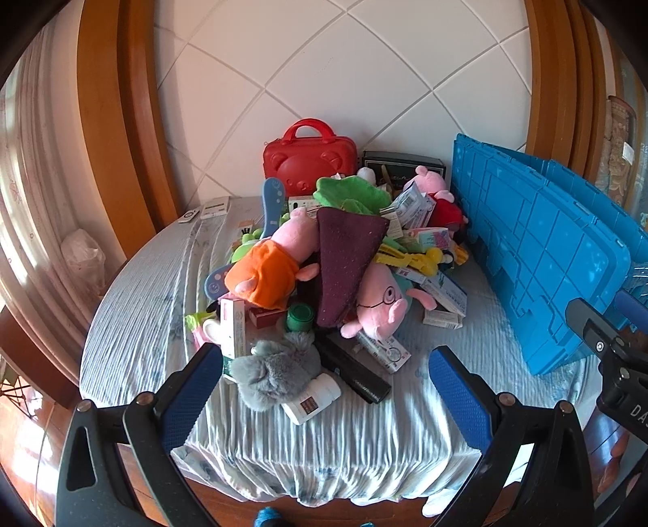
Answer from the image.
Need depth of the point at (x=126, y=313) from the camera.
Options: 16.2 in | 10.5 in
16.2 in
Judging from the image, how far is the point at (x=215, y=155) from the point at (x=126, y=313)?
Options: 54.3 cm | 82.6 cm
54.3 cm
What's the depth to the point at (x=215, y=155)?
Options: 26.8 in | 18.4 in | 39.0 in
26.8 in
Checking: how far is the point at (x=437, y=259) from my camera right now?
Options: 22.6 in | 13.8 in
13.8 in
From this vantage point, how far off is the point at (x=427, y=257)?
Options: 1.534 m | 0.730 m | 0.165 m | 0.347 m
0.347 m
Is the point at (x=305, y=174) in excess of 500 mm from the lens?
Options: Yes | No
Yes
